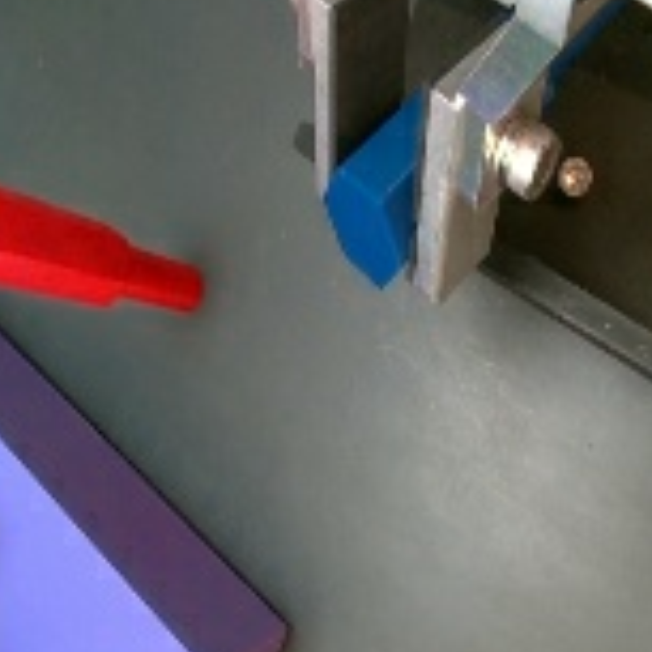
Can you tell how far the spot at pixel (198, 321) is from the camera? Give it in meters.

From where the picture was taken, the spot at pixel (198, 321) is about 0.280 m away.

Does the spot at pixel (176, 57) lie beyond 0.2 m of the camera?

yes

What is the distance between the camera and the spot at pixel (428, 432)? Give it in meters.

The z-distance from the camera to the spot at pixel (428, 432) is 0.233 m.

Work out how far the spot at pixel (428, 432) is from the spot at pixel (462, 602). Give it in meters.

A straight line from the spot at pixel (428, 432) to the spot at pixel (462, 602) would be 0.045 m long.

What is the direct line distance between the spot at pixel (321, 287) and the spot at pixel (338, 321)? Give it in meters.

The spot at pixel (338, 321) lies at a distance from the spot at pixel (321, 287) of about 0.012 m.

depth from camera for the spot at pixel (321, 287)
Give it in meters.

The scene depth at the spot at pixel (321, 287) is 0.255 m.

